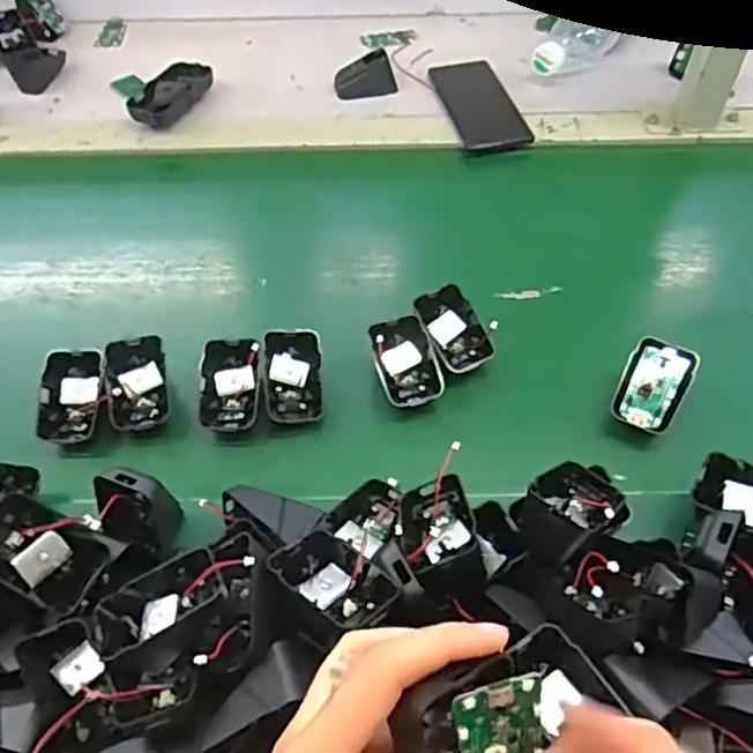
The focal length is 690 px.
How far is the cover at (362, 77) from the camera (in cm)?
77.1
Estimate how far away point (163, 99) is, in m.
0.74
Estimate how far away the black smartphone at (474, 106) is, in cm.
75.9
